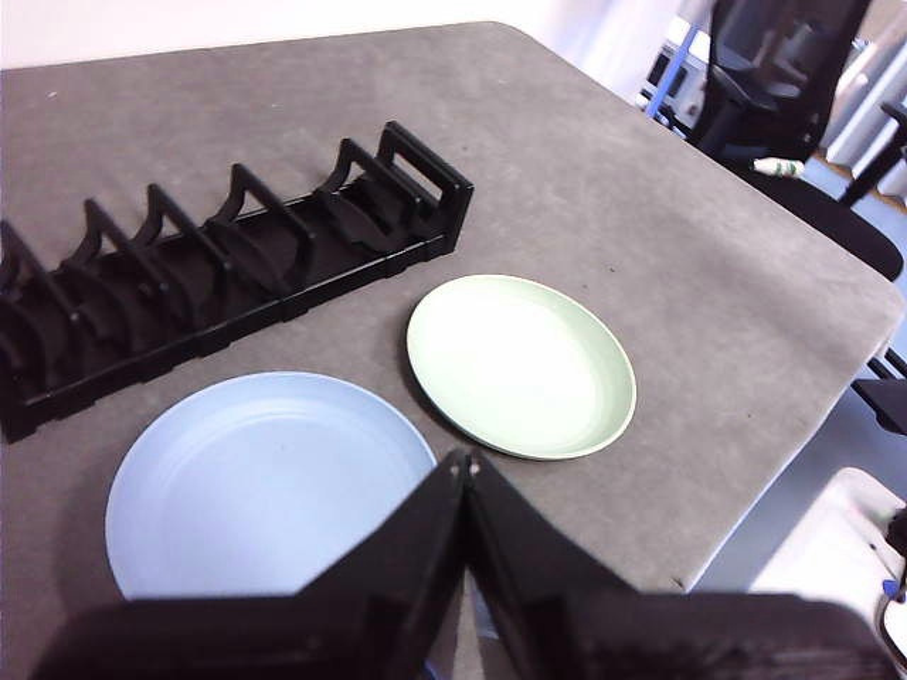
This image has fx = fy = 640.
Prompt: If the end effector travels 60 centimeters straight along where it's pointed, does it stop short of the blue plate at pixel column 252, row 485?
Response: no

Prompt: What lateral offset separates the blue plate at pixel column 252, row 485 from the gripper's fingertips? I need it in centimeters.
Response: 13.9 to the left

Prompt: Identify whether the green plate at pixel column 525, row 369 is left or right of the gripper in the image.
Response: right

Prompt: Report the blue plate at pixel column 252, row 485's offset above or below the gripper's aim line in the end effector's frame. I need it in centimeters.
Response: 16.6 down

Prompt: find the forward offset of the green plate at pixel column 525, row 369 from the fingertips along the gripper's pointing direction
I need it in centimeters. Number only.
Response: 40.1

